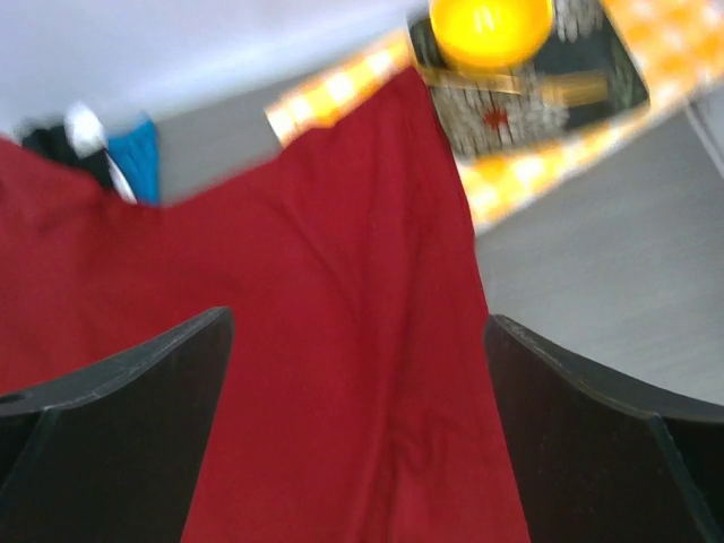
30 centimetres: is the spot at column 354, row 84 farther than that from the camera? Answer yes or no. Yes.
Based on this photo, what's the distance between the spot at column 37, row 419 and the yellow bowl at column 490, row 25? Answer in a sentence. Taking depth into account, the spot at column 37, row 419 and the yellow bowl at column 490, row 25 are 47.9 centimetres apart.
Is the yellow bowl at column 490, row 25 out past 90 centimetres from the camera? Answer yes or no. No.
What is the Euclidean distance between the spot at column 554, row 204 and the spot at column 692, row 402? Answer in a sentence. As the crow flies, the spot at column 554, row 204 to the spot at column 692, row 402 is 37.8 centimetres.
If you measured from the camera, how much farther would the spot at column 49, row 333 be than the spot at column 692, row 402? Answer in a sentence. Relative to the camera, the spot at column 49, row 333 is deeper than the spot at column 692, row 402 by 33.9 centimetres.
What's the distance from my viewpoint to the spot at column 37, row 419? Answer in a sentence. Relative to the camera, the spot at column 37, row 419 sits at a depth of 6.2 centimetres.
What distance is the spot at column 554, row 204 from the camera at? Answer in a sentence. The spot at column 554, row 204 is at a depth of 42.3 centimetres.
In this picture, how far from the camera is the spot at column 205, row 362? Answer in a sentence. The image puts the spot at column 205, row 362 at a depth of 12.5 centimetres.
